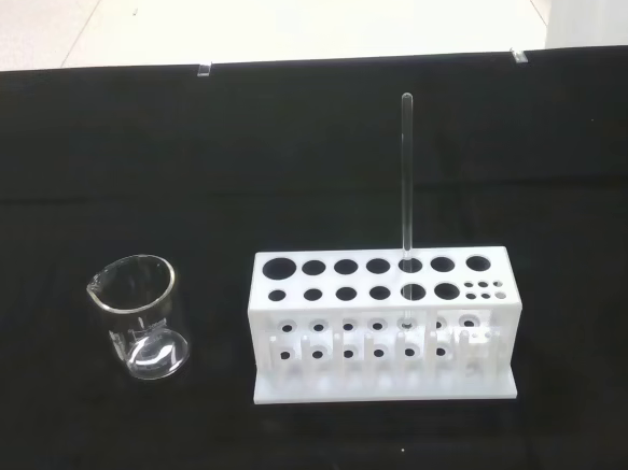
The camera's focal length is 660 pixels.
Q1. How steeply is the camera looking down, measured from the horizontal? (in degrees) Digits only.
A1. 42

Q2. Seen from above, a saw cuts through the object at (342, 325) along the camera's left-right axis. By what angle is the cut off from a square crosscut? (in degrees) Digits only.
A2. 85

